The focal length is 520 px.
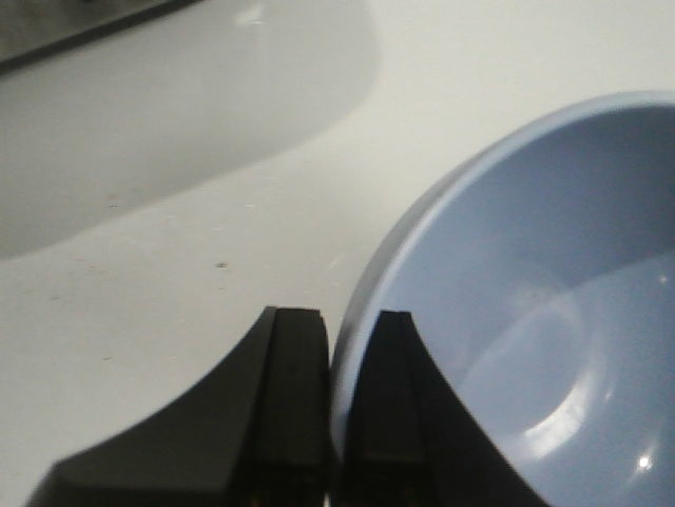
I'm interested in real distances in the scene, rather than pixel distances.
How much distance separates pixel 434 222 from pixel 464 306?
0.03m

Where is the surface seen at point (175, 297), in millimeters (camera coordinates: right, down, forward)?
(-85, 35, 271)

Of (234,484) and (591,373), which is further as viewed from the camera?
(591,373)

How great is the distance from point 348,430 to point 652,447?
0.12 m

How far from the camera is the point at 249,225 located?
27.7 cm

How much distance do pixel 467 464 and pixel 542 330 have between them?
0.09 m

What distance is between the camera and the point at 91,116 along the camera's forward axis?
279mm

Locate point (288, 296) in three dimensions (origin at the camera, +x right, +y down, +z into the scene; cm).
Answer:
(-2.7, 3.5, 27.5)

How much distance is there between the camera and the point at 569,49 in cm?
30.1

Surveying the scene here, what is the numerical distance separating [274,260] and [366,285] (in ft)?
0.51

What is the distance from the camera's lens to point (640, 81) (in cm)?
30.2

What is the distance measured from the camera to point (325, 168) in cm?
28.4

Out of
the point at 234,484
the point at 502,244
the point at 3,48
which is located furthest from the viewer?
the point at 3,48

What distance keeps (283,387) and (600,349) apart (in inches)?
4.38

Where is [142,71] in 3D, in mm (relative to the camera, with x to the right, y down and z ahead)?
(-106, -86, 283)

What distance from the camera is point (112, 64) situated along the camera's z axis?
11.13 inches

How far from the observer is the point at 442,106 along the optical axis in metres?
0.29

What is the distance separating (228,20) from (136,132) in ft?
0.26

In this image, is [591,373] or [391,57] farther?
[391,57]

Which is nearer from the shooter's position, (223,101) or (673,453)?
(673,453)

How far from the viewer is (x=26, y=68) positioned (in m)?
0.28

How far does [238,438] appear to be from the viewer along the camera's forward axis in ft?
0.23

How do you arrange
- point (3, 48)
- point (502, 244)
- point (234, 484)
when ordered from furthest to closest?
point (3, 48) > point (502, 244) > point (234, 484)
